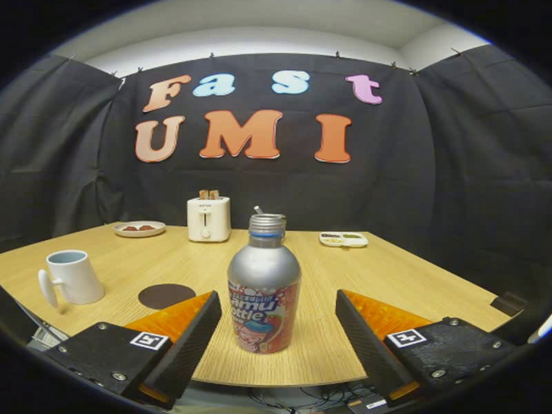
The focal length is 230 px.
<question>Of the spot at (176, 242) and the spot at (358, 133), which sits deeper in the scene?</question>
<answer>The spot at (358, 133).</answer>
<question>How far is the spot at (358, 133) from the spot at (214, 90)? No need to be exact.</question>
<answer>Approx. 72 centimeters.</answer>
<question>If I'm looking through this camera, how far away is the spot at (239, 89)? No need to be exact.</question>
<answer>Approx. 93 centimeters.</answer>
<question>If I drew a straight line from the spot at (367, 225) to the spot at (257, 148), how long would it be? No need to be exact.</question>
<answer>Approx. 62 centimeters.</answer>
